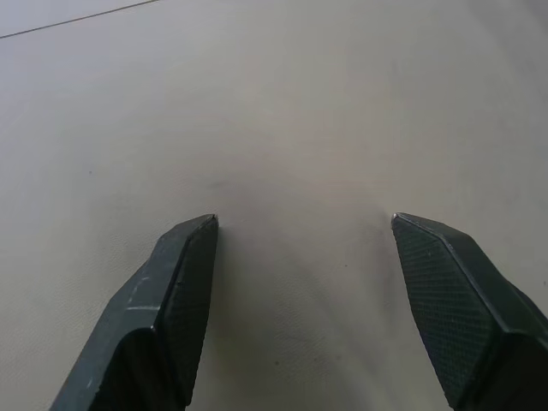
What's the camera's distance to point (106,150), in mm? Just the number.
111
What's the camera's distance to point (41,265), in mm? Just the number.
95
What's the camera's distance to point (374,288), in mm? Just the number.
101
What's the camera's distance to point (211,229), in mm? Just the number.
95
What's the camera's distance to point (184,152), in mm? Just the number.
113
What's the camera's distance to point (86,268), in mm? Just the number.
96
